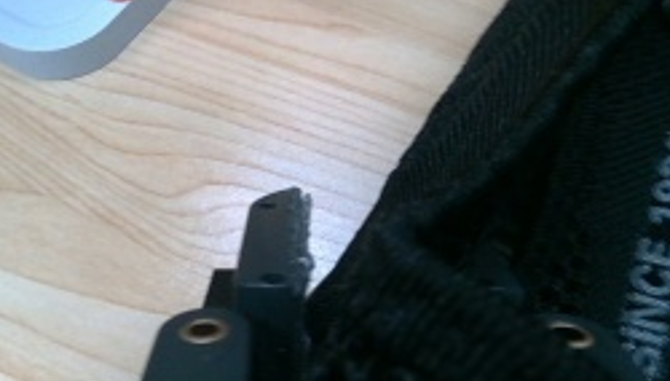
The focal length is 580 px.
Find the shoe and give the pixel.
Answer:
[625, 156]

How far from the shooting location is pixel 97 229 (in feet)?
0.493

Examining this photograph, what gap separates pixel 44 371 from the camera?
0.132 meters

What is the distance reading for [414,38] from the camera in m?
0.191

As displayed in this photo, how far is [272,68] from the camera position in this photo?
0.181 meters

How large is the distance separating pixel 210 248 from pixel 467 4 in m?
0.120

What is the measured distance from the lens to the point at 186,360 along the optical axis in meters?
0.068

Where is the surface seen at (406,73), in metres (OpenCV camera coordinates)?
(0.022, -0.036, 0.183)

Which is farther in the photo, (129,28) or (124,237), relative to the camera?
(129,28)

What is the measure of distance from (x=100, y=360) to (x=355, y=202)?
0.076 meters

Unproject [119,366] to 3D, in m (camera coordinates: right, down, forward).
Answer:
(-0.051, 0.042, 0.134)

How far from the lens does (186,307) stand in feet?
0.466

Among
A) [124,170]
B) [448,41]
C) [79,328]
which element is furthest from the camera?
[448,41]

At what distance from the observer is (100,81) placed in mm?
174

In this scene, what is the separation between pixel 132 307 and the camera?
141 mm

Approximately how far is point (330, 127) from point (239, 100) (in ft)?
0.093

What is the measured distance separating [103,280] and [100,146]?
0.134ft
